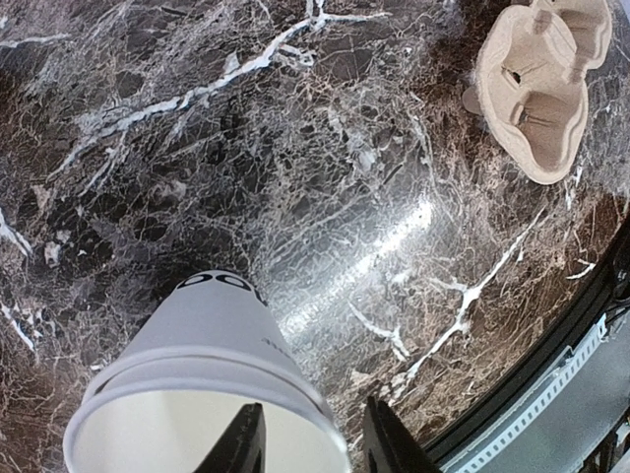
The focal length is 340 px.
How far does the camera sit from the point at column 220, row 119 (inches)? Reply in plain English. Answer: 6.8in, roughly.
How far does the camera sit from the point at column 82, row 220 (inches)? Reply in plain English. Answer: 6.6in, roughly.
How far does the camera sit from the point at column 317, row 144 (inches)? Reply in plain English. Answer: 7.4in, roughly.
How far does the camera sit from the point at column 202, row 44 (inches)? Reply in plain English. Answer: 6.3in, roughly.
How far does the camera sit from the point at column 138, row 206 (inches)? Reply in plain English. Answer: 6.9in, roughly.
How far does the camera sit from the point at column 462, row 101 (inches)? Reply in plain English. Answer: 7.8in, roughly.
